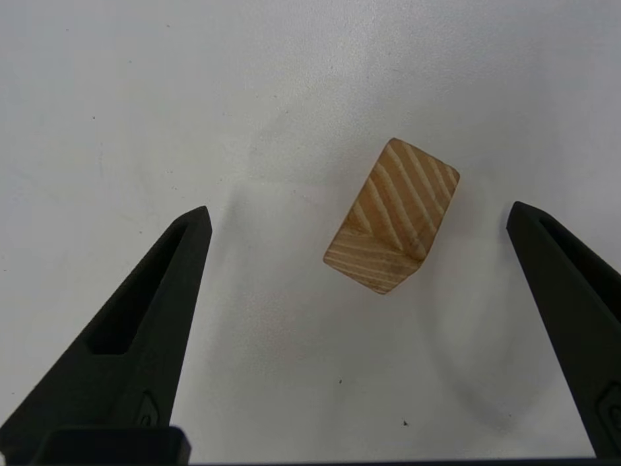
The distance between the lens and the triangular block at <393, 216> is 11.9 cm.
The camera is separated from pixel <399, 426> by 15.9 cm.
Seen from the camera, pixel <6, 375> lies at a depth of 19.5 cm.
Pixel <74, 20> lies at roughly 14.2 cm from the camera.
